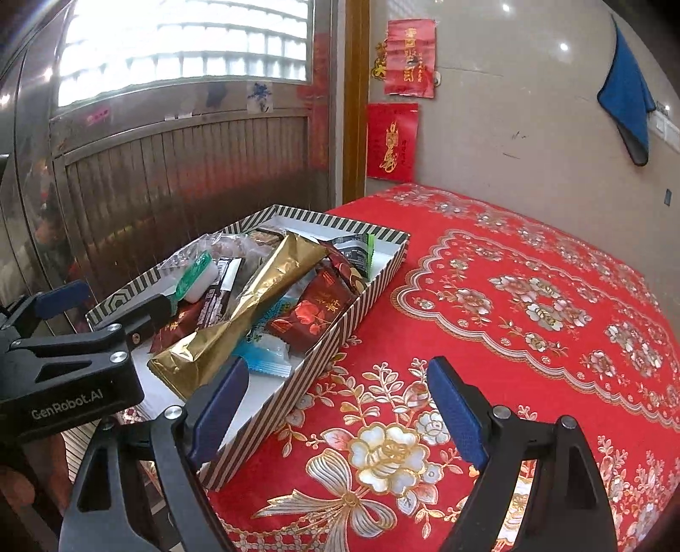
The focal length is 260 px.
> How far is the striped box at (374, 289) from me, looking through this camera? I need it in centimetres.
23.7
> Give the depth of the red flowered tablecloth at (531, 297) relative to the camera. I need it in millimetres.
271
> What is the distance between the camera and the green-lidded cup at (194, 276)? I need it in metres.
0.216
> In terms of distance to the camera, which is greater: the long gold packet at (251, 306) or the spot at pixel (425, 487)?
long gold packet at (251, 306)
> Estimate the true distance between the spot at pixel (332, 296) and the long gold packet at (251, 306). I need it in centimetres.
7.1
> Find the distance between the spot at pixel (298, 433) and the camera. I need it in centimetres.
15.1
